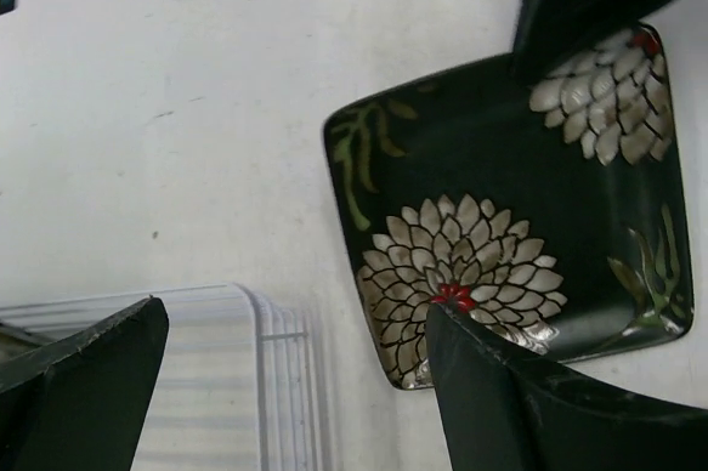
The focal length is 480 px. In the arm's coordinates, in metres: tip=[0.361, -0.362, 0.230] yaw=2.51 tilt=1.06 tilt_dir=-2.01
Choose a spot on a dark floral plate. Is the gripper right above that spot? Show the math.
Dark floral plate: at (504, 200)
Going straight down, the gripper lands at: (391, 322)
Error right in the picture ≈ 0.073 m
Error up in the picture ≈ 0.076 m
Picture right, in the arm's axes = (cos(yaw), sin(yaw)) = (cos(2.51), sin(2.51)) = (-0.807, 0.590)
Picture up, in the arm's axes = (-sin(yaw), cos(yaw)) = (-0.590, -0.807)
Move = error right × picture right + error up × picture up = 0.073 × (-0.807, 0.590) + 0.076 × (-0.590, -0.807) = (-0.104, -0.018) m
New position = tip + move = (0.361, -0.362) + (-0.104, -0.018) = (0.257, -0.380) m
Distance to move = √((-0.104)² + (-0.018)²) = 0.106 m
Lined up (within 0.02 m)? 0.106 ≥ 0.02, so no
